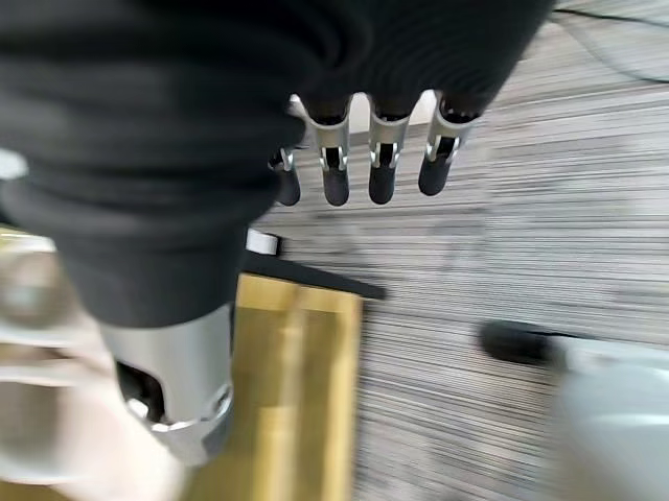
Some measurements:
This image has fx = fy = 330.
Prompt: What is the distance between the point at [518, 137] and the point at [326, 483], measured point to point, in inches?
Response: 27.7 inches

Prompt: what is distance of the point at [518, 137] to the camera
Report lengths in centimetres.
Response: 60.6 centimetres

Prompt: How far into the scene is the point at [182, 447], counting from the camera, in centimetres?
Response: 9.5 centimetres

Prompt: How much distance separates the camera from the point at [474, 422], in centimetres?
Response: 56.5 centimetres

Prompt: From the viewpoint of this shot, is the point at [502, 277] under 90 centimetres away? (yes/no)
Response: yes

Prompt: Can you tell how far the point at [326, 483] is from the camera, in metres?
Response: 0.566 metres

